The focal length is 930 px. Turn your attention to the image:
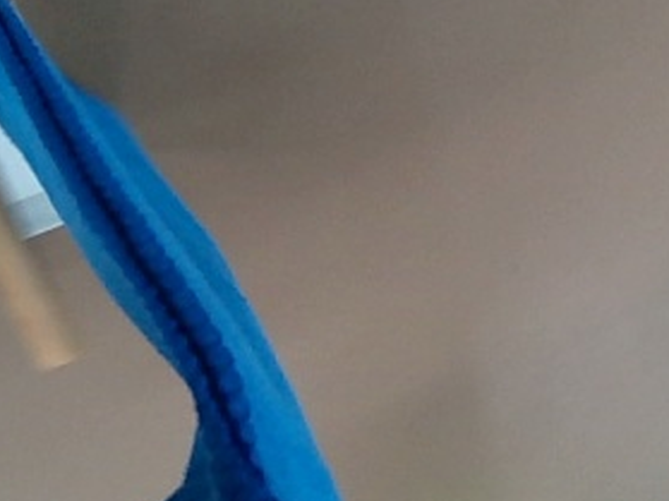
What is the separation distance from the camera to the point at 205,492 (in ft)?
0.546

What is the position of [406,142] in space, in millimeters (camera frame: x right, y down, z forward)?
(36, -53, 462)

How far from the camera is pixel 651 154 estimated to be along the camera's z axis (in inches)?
21.00

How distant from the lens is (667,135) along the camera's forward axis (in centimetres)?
53.2

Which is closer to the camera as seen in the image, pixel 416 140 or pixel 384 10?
pixel 384 10

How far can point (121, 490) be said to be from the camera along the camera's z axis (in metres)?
0.485

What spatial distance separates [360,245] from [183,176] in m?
0.103

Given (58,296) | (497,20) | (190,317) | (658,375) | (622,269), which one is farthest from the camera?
(658,375)

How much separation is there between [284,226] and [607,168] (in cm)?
19.7

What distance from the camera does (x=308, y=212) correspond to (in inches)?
17.97

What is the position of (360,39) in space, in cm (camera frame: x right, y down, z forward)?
(1.3, -9.5, 42.7)

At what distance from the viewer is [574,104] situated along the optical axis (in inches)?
19.46

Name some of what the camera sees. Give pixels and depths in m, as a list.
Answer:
- towel (255, 432): 0.136 m

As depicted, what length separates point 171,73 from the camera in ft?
1.310

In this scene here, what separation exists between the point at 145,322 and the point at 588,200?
417mm

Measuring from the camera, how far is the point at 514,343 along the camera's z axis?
0.557m

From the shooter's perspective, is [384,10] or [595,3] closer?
[384,10]

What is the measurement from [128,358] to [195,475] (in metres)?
0.288
